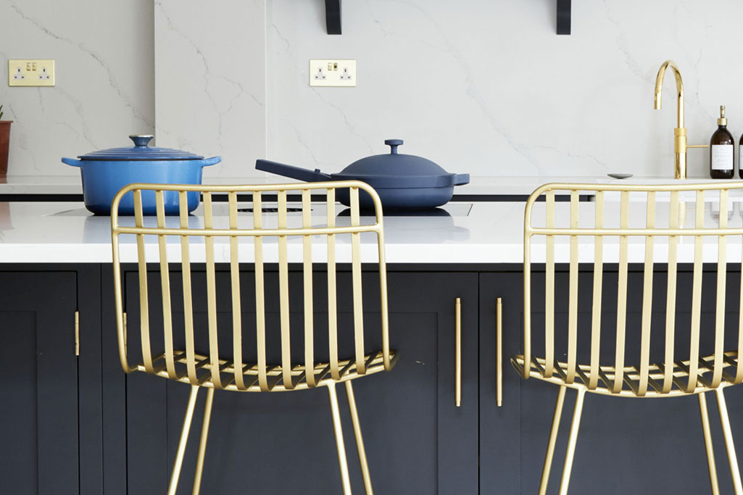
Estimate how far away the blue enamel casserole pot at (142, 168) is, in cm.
257.8
